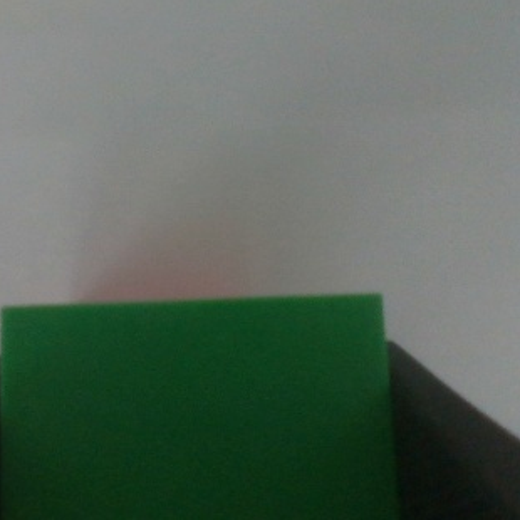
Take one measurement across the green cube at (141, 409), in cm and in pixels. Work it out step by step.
True span ~ 5.3 cm
Edge pixels: (1, 411), (390, 406)
Apparent span = sqrt((390 - 1)**2 + (411 - 406)**2) = 389 px
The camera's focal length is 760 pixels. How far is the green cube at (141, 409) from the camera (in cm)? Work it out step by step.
Depth = focal length * true span / apparent span = 760 * 5.3 / 389 = 10.4 cm
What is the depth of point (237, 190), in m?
0.210
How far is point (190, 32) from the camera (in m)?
0.216
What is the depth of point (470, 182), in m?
0.211
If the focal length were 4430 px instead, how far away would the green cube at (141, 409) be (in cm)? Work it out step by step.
Depth = focal length * true span / apparent span = 4430 * 5.3 / 389 = 60.4 cm
